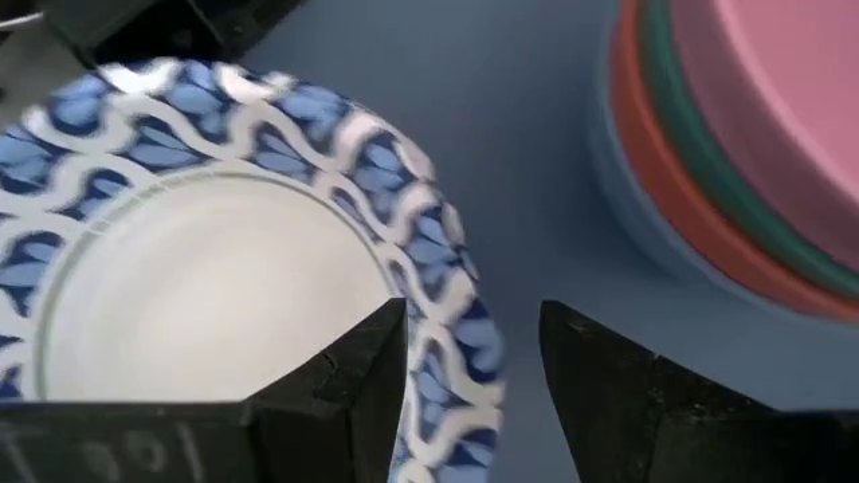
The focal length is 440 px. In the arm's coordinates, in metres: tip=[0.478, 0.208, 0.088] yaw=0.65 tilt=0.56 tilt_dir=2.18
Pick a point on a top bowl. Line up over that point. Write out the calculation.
Top bowl: pixel (759, 120)
Going straight down, the gripper lands at: (469, 318)
Offset right in the picture ≈ 0.056 m
Offset up in the picture ≈ 0.039 m
Picture right, in the arm's axes = (cos(yaw), sin(yaw)) = (cos(0.65), sin(0.65)) = (0.796, 0.605)
Picture up, in the arm's axes = (-sin(yaw), cos(yaw)) = (-0.605, 0.796)
Move = offset right × picture right + offset up × picture up = 0.056 × (0.796, 0.605) + 0.039 × (-0.605, 0.796) = (0.021, 0.065) m
Target = tip + move = (0.478, 0.208) + (0.021, 0.065) = (0.499, 0.273) m
Distance to move = √(0.021² + 0.065²) = 0.068 m
Already lined up (within 0.02 m)? 0.068 ≥ 0.02, so no
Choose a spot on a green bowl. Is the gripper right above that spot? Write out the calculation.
Green bowl: pixel (714, 173)
Going straight down, the gripper lands at: (469, 318)
Offset right in the picture ≈ 0.059 m
Offset up in the picture ≈ 0.034 m
Picture right, in the arm's axes = (cos(yaw), sin(yaw)) = (cos(0.65), sin(0.65)) = (0.796, 0.605)
Picture up, in the arm's axes = (-sin(yaw), cos(yaw)) = (-0.605, 0.796)
Move = offset right × picture right + offset up × picture up = 0.059 × (0.796, 0.605) + 0.034 × (-0.605, 0.796) = (0.026, 0.063) m
Target = tip + move = (0.478, 0.208) + (0.026, 0.063) = (0.504, 0.271) m
Distance to move = √(0.026² + 0.063²) = 0.068 m
Lined up (within 0.02 m)? 0.068 ≥ 0.02, so no
